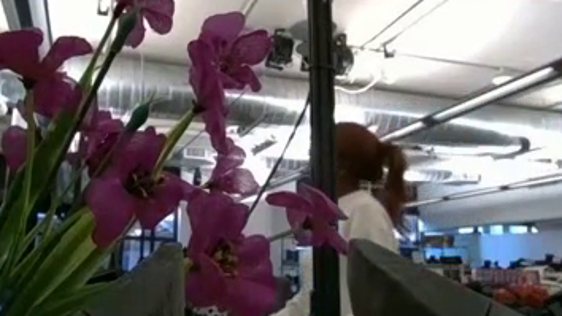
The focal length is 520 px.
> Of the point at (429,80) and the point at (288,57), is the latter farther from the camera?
no
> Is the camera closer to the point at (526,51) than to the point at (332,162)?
no
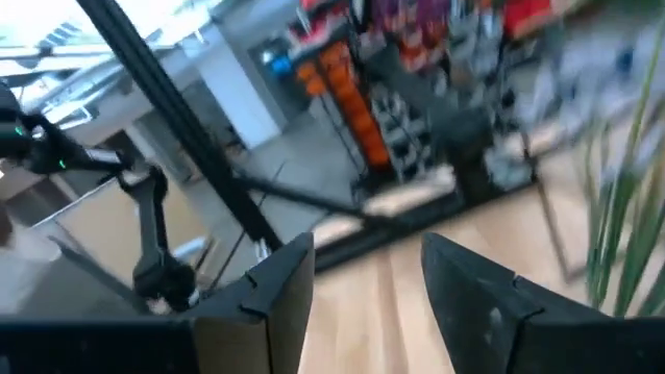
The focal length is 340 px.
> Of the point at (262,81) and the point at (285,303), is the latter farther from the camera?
no
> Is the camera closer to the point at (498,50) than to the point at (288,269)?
no
